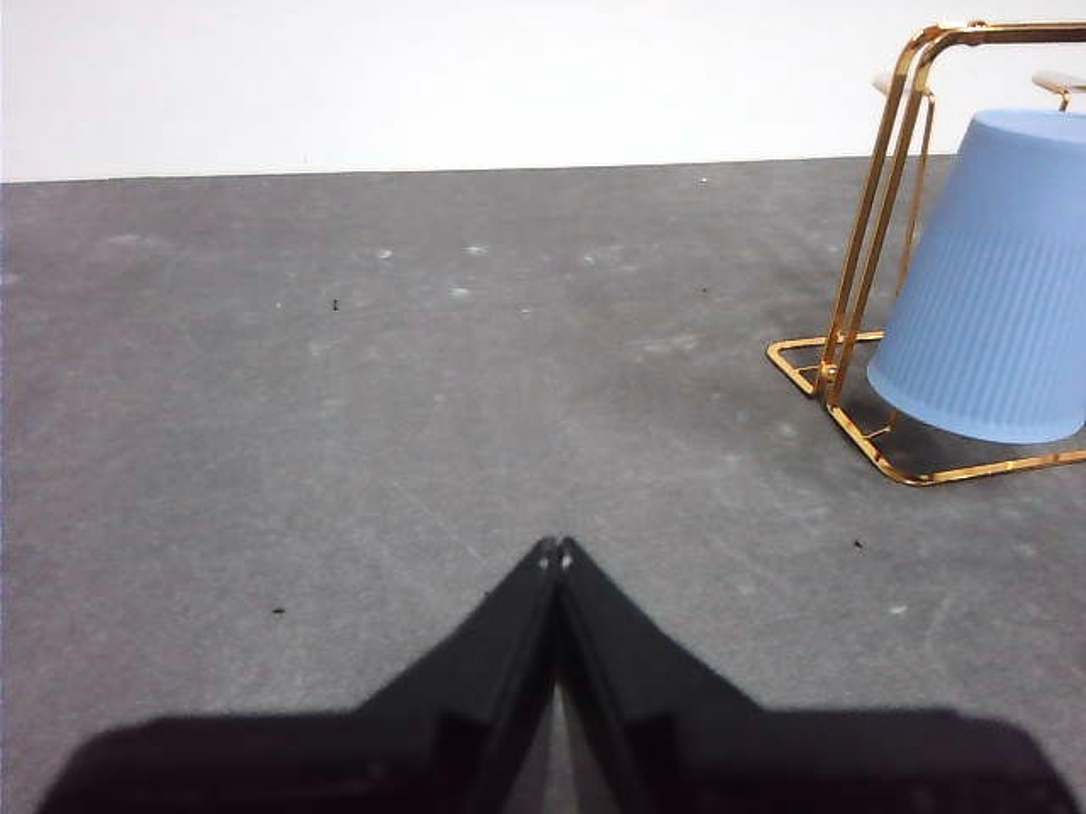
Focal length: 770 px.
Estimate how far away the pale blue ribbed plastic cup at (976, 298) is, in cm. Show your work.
Physical size ≈ 12.0 cm
Opposite edges: (976, 114), (976, 436)
Size in the image = 436 - 114 = 322 px
Depth = focal length · physical size / size in the image = 770 · 12.0 / 322 = 28.7 cm
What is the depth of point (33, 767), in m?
0.227
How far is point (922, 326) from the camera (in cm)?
30.8
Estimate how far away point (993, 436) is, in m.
0.300
